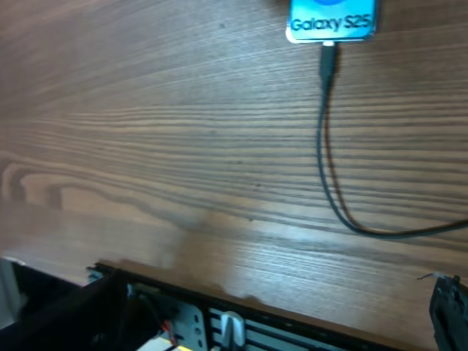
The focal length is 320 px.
Input: Does the robot need to move its hand up or down, as its camera sees things, to point at the black rail near (x=264, y=319)? Tell me briefly.
Output: It's down.
Input: Suppose you drive the end effector forward by 0.2 m. Would you still come up short of the black rail near (x=264, y=319)?
Output: no
Input: Give me the side offset to the black rail near (x=264, y=319), measured from the fingertips. Tell me briefly.
Output: Looks like 0.017 m left.
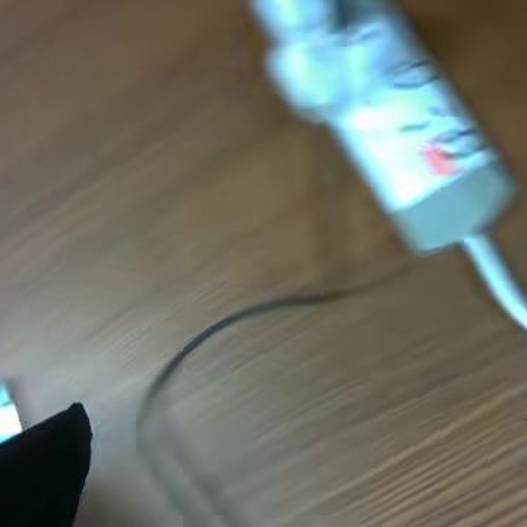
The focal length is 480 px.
Input: Does the robot need to move its hand up or down, as its camera sees things, to point at the socket near (x=390, y=109)? Tell me briefly.
Output: It's up.
Input: Suppose you drive the end effector forward by 0.4 m. Would you still come up short of the socket near (x=390, y=109)?
Output: no
Input: Give me the side offset to the socket near (x=390, y=109), measured from the fingertips. Tell me briefly.
Output: Looks like 0.042 m right.
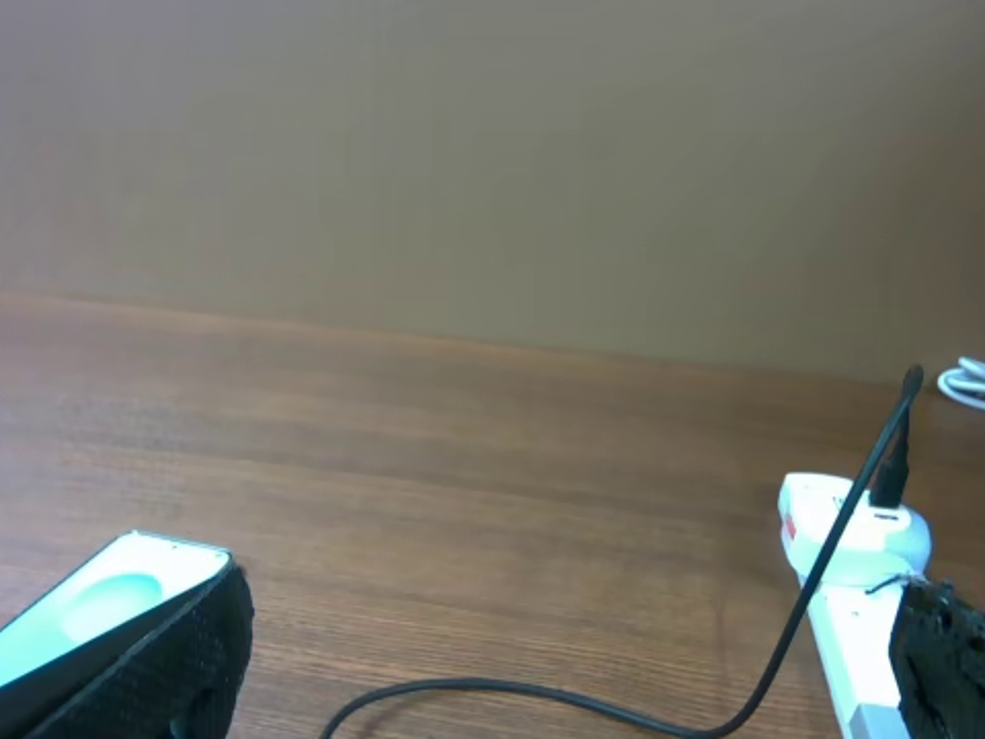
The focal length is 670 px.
Input: Suppose you drive the end effector forward by 0.079 m. Would you still come up short of the socket near (x=858, y=545)?
Output: yes
Input: Give me the side offset to the socket near (x=858, y=545), measured from the fingertips. Tell me briefly.
Output: Looks like 0.139 m right.
